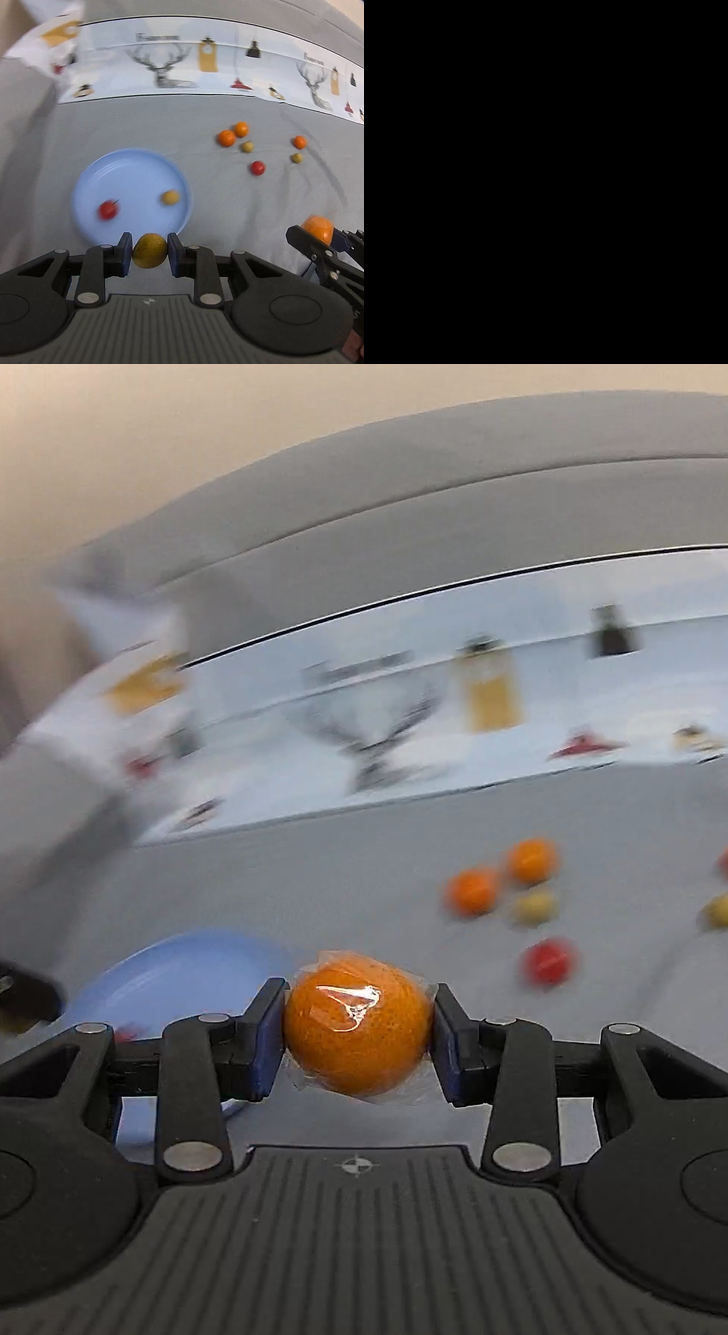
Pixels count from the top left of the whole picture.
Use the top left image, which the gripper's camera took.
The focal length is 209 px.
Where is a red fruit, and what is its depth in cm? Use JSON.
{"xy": [108, 210], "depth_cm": 32.1}
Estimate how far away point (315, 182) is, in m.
0.382
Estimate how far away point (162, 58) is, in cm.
55.4
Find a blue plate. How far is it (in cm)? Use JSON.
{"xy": [129, 167], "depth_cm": 38.2}
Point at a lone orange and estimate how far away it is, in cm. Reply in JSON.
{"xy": [300, 141], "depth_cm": 43.0}
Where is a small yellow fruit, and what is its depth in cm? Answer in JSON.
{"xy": [169, 197], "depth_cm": 33.9}
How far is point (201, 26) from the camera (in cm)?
47.4
